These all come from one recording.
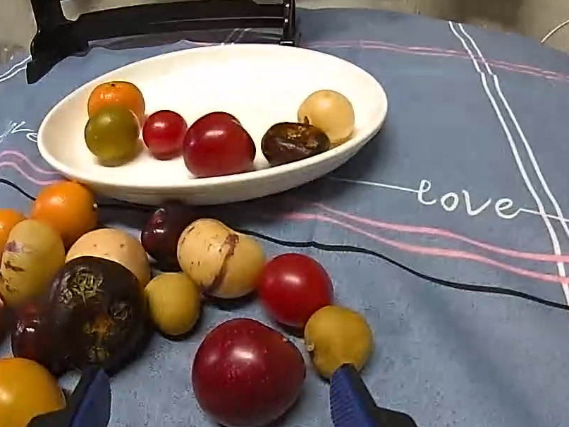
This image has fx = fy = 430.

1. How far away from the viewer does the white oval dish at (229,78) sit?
~375 millimeters.
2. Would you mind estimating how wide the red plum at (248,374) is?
~39 millimeters.
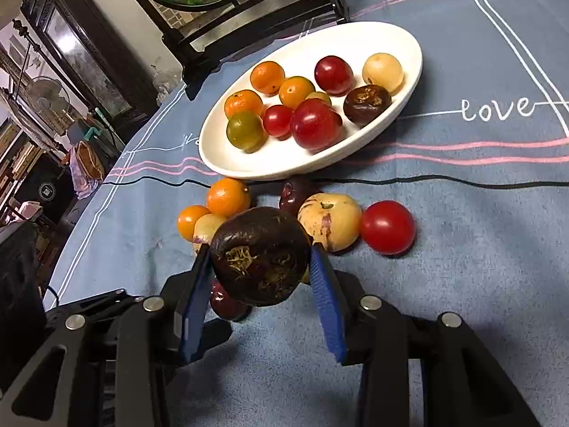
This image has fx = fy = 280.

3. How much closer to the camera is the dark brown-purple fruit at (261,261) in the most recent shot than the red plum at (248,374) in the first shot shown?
31 millimeters.
